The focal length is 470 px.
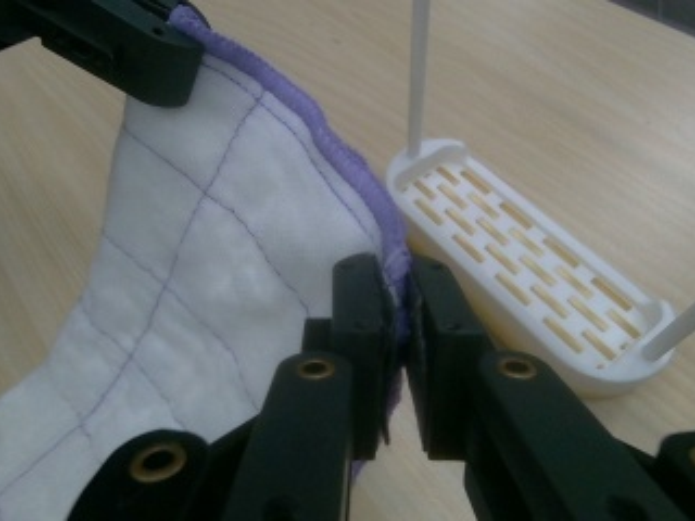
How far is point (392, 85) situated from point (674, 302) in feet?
0.743

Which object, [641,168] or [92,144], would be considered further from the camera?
[92,144]

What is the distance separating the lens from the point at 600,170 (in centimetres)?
29.4

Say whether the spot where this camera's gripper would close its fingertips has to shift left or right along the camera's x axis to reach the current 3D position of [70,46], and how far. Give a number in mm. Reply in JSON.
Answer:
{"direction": "left", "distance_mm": 82}

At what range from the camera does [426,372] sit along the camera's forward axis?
0.257ft

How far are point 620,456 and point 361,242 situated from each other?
62 mm

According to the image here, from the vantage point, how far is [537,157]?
0.990ft

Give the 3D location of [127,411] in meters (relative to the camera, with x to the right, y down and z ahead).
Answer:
(-0.099, 0.068, 0.210)

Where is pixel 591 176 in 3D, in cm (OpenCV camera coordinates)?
(15.0, -5.2, 29.1)

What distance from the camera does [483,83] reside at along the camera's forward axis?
13.53 inches

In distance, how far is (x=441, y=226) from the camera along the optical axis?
0.260m

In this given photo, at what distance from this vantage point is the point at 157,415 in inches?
8.09

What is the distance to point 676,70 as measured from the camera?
34.4cm

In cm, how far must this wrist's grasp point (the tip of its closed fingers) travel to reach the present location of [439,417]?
4.1

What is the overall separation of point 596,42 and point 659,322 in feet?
0.837

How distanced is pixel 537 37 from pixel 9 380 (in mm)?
421

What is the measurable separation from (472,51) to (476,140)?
99 mm

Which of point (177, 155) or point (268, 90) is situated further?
point (177, 155)

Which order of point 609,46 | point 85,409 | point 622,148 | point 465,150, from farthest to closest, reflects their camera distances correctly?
1. point 609,46
2. point 622,148
3. point 465,150
4. point 85,409

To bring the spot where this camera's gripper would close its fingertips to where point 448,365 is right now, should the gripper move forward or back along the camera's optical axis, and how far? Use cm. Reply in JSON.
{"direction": "back", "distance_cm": 3.8}

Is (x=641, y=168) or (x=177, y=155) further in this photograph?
(x=641, y=168)

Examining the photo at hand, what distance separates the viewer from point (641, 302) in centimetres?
22.7

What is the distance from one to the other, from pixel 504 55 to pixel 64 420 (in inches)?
14.59

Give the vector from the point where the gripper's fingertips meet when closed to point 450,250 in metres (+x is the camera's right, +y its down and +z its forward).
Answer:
(0.044, -0.011, 0.126)

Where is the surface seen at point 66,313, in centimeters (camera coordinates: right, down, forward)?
(-15.1, 2.9, 25.1)

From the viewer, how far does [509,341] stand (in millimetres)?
228

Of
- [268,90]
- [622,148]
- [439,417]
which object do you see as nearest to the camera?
[439,417]
